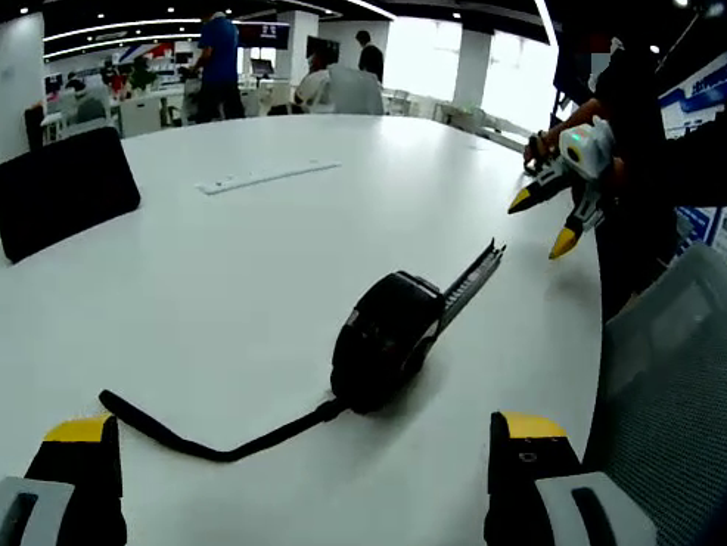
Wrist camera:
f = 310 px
Prompt: what is distance of the point at (x=378, y=152) to the camera
Response: 0.823 meters

Prompt: In this picture, how far from the camera is the point at (x=272, y=375)?
Response: 0.219 meters

Prompt: From the point at (x=457, y=416), how far is the point at (x=378, y=152)?
Response: 0.747 meters

Prompt: camera to the point at (x=466, y=121) distance pls
Response: 4.419 meters

Prompt: Compute the depth of the point at (x=267, y=350) in camera coordinates.
Response: 0.238 meters

Prompt: Compared with the point at (x=410, y=92), is the point at (x=457, y=416) closer to the camera?
Response: yes

Prompt: Tell me if the point at (x=289, y=173) is beyond 1.3 meters from the camera.
Response: no

